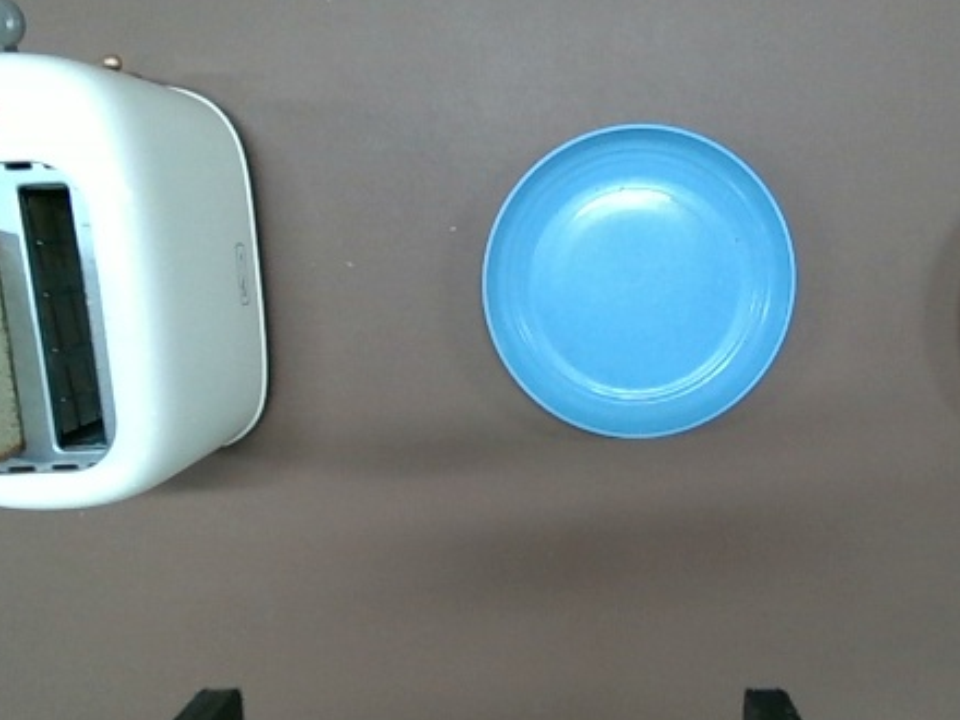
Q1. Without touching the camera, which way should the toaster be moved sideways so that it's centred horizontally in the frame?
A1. Right

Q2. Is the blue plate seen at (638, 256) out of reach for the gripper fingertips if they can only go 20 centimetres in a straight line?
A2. Yes

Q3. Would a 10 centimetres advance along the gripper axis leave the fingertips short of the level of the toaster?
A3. Yes

